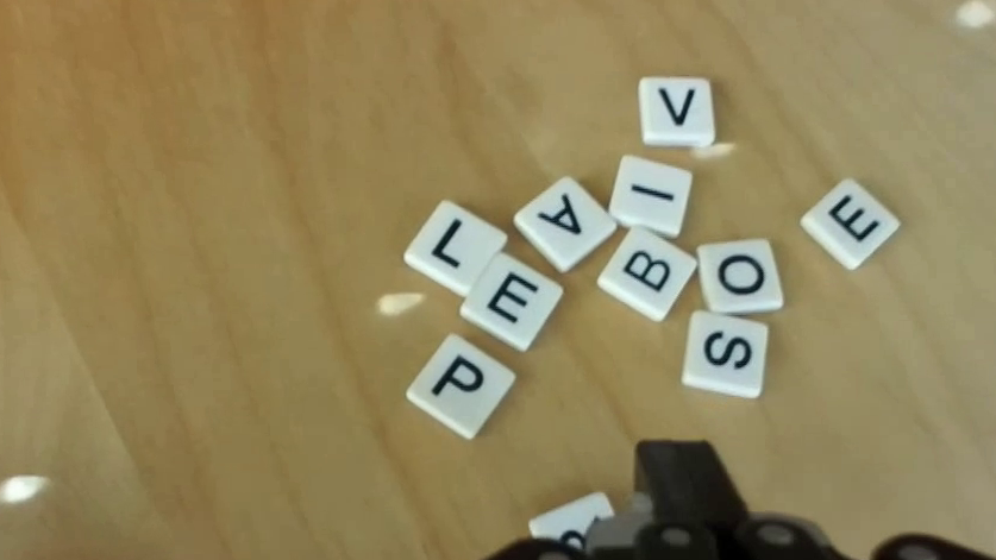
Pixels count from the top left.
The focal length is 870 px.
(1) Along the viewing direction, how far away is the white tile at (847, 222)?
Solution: Depth: 22.3 cm.
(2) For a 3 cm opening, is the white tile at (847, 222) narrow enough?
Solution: yes
